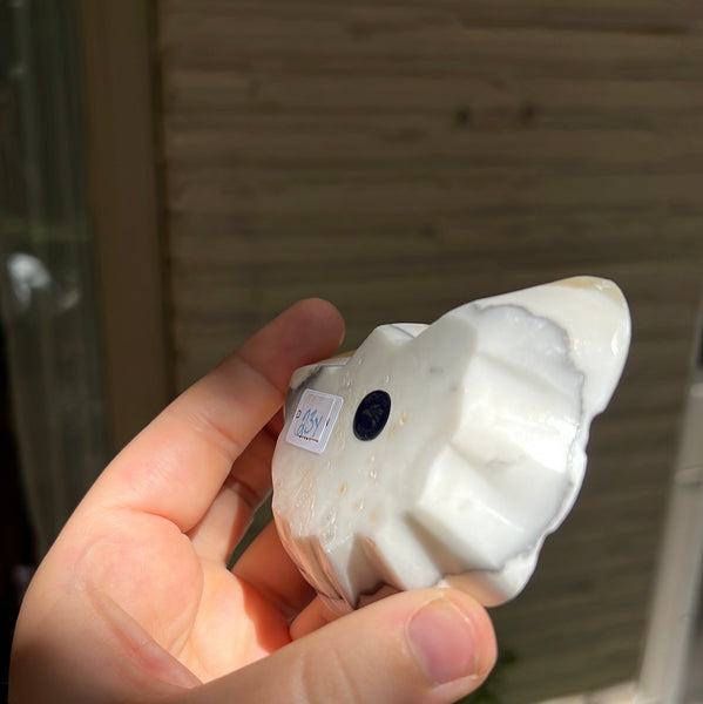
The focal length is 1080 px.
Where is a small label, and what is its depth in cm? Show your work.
Pixel: (313, 420)
Edges: (302, 447), (326, 393)
Apparent size = √((326 − 302)² + (447 − 393)²) = 59 px
True size ≈ 1.4 cm
Distance from the camera = focal length × true size ÷ apparent size = 1080 × 1.4 ÷ 59 = 25.6 cm
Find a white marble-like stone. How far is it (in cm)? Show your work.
Pixel: (446, 442)
Edges: (295, 559), (626, 305)
Apparent size = √((626 − 295)² + (559 − 305)²) = 417 px
True size ≈ 9.0 cm
Distance from the camera = focal length × true size ÷ apparent size = 1080 × 9.0 ÷ 417 = 23.3 cm
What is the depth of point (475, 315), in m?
0.24
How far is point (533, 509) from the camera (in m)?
0.23
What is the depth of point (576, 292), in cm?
24.5
